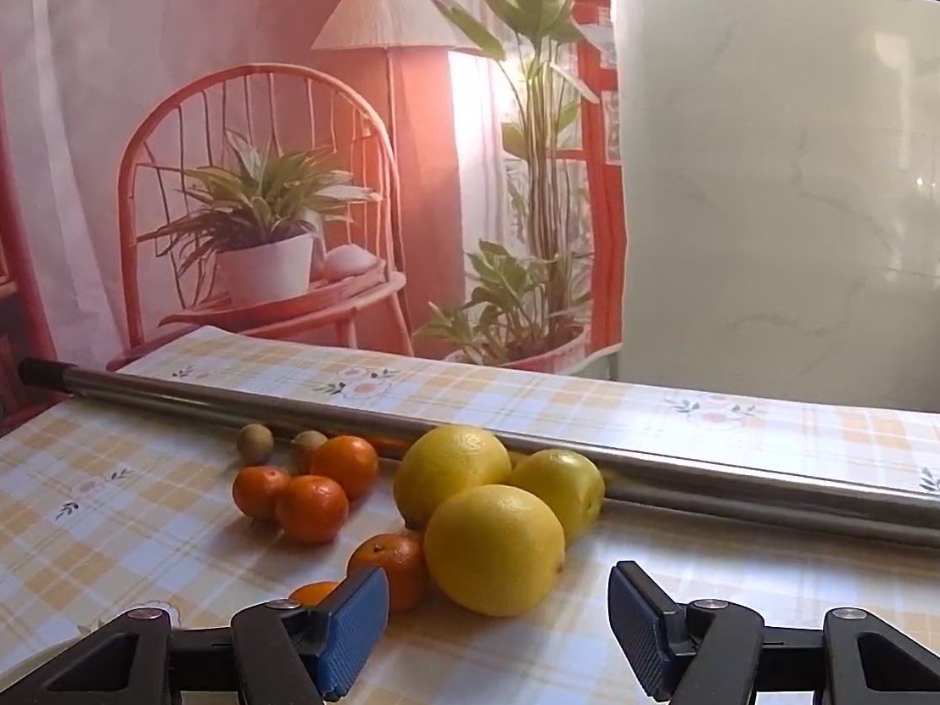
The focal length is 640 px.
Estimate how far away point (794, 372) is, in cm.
132.0
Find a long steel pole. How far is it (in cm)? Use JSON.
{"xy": [840, 508], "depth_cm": 28.0}
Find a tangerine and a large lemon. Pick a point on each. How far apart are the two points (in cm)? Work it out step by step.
Tangerine: at (312, 505), depth ≈ 31.5 cm
Large lemon: at (491, 543), depth ≈ 25.1 cm
Offset in the image plane ≈ 9.3 cm
Depth offset = 31.5 - 25.1 = 6.4 cm
Total distance = sqrt(offset in the image plane^2 + depth offset^2) = sqrt(9.3^2 + 6.4^2) = 11.3 cm
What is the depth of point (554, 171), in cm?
105.3
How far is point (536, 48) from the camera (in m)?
0.938
